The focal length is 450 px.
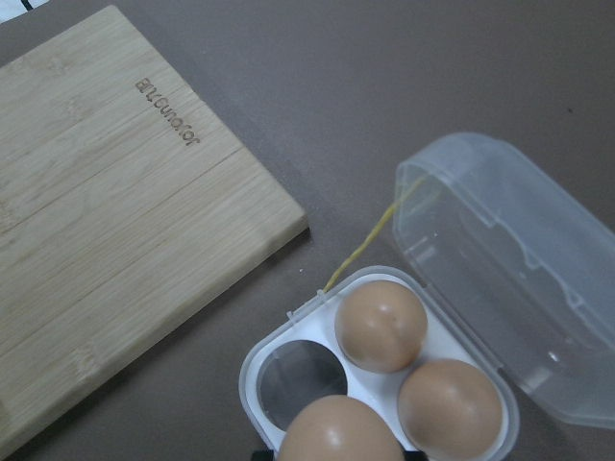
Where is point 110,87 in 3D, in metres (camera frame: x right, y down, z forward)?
(-0.137, -0.101, 0.310)

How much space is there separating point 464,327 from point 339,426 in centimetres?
10.2

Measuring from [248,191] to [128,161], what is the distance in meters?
0.082

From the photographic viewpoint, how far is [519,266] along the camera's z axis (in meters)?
0.193

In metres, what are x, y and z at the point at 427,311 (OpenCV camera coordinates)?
(0.058, 0.038, 0.218)

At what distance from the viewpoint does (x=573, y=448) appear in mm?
219

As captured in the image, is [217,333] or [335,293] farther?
[217,333]

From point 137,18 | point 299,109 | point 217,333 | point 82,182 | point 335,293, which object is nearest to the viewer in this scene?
point 335,293

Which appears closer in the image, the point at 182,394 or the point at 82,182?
the point at 182,394

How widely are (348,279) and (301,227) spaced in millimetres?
59

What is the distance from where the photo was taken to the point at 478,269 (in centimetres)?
20.7

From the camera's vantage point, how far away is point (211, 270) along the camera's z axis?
0.251m

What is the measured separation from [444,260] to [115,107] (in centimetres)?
23.7

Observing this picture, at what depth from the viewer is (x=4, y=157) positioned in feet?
0.956

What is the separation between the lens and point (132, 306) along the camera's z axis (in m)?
0.245

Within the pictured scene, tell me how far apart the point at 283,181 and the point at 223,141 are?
0.046 m

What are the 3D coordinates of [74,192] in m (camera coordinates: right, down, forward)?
(-0.145, -0.025, 0.277)

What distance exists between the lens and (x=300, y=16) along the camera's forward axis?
1.153 ft

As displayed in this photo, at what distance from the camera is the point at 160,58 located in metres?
0.319

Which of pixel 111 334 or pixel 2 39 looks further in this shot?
pixel 2 39

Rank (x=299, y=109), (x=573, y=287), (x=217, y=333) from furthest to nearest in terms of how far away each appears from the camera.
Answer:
(x=299, y=109), (x=217, y=333), (x=573, y=287)

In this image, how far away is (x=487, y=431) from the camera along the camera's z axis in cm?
17.5

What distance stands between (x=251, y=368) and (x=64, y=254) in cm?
13.4
